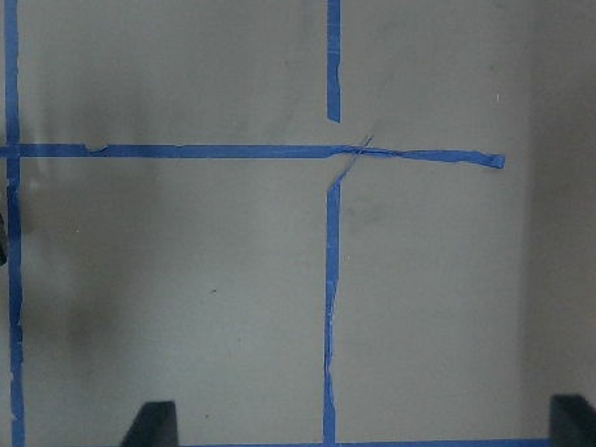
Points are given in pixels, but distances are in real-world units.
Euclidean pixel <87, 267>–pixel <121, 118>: 11.8 cm
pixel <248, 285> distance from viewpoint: 48.5 cm
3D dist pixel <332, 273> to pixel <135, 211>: 16.1 cm
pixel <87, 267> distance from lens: 47.9 cm
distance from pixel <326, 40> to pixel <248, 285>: 20.0 cm
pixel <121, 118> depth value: 46.6 cm
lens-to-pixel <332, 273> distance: 48.6 cm
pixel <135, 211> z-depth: 47.5 cm
